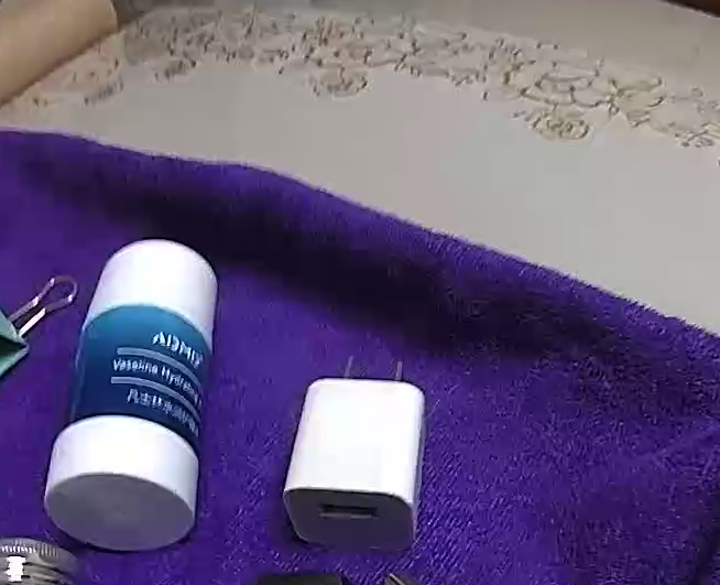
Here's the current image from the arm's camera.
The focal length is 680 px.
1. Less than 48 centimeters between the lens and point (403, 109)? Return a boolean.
True
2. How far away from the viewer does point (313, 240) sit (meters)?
Approximately 0.190 meters
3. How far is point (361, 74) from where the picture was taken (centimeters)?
Approximately 34.1 centimeters
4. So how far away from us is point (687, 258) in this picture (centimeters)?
Approximately 21.6 centimeters
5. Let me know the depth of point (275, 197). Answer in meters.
Approximately 0.197 meters
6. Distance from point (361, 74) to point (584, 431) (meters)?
Approximately 0.248 meters
